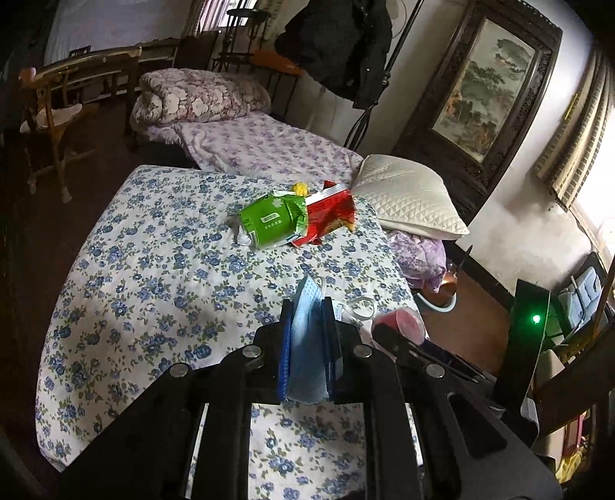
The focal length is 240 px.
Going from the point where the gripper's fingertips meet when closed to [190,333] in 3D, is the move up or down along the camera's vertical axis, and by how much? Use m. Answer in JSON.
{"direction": "down", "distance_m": 0.052}

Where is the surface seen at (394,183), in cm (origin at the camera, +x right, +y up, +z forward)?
(29.9, 22.0, 76.7)

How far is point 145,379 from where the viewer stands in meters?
0.15

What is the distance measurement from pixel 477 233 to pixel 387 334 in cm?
157.9

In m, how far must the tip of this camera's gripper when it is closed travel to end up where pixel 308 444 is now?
0.15

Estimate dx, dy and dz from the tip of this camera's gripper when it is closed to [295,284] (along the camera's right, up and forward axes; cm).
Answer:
(-1.6, -1.2, 16.1)

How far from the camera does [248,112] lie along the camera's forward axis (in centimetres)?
128.4

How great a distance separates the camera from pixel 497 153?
0.88 meters

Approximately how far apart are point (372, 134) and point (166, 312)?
4.868ft

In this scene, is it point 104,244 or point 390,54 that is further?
point 390,54

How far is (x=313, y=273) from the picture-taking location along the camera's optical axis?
31.5 cm

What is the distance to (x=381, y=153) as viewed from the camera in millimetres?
1359

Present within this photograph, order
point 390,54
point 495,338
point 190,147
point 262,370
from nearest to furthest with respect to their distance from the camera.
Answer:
1. point 262,370
2. point 190,147
3. point 390,54
4. point 495,338

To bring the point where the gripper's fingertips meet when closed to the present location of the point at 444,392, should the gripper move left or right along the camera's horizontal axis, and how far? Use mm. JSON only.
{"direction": "right", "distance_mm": 40}

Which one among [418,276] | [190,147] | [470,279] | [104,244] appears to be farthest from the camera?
[470,279]

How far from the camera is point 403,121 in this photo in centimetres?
117.6

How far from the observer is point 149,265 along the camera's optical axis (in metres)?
0.24

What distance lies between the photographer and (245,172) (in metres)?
0.75

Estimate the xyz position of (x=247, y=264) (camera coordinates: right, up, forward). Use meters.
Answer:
(-0.075, -0.022, 0.289)

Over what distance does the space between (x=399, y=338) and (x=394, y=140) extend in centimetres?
137.3

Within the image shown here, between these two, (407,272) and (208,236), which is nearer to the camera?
(208,236)

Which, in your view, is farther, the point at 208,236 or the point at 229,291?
the point at 208,236

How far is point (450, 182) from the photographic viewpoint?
1092mm

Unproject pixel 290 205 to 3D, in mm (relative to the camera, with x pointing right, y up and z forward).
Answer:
(-22, 50, 288)

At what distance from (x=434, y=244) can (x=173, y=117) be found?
1230mm

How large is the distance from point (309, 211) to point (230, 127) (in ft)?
3.64

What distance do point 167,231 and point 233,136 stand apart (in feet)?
2.99
